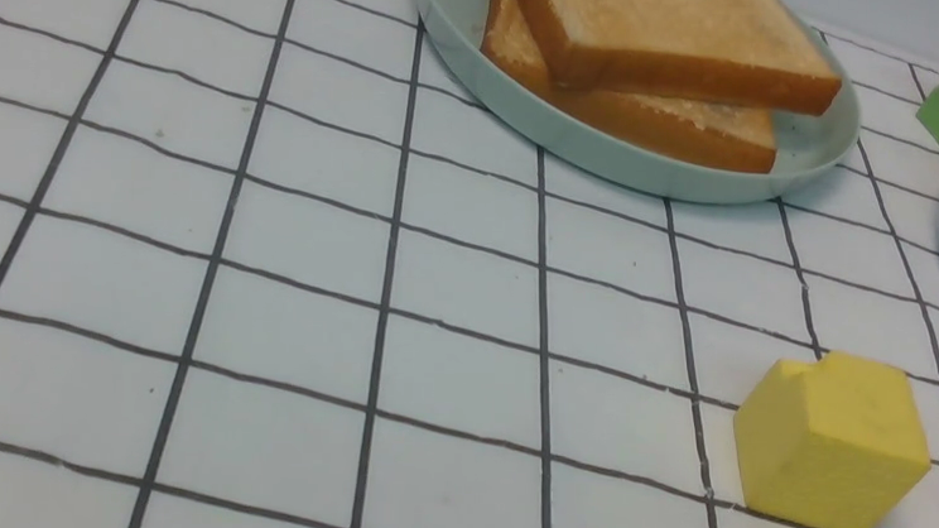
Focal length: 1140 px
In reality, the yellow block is 5.3 cm wide.
